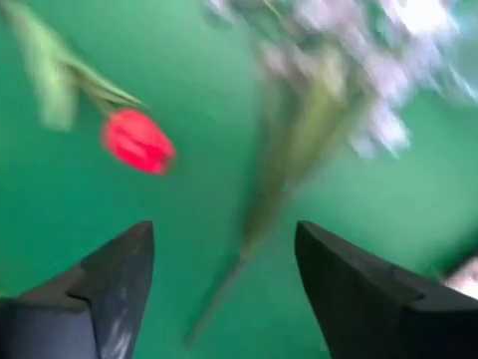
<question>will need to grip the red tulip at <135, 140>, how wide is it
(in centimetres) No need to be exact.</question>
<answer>Something like 3 cm.</answer>
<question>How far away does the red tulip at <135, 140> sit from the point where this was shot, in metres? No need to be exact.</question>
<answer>Roughly 0.21 m from the viewpoint.</answer>
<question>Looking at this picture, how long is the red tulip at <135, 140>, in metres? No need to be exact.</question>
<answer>around 0.05 m</answer>
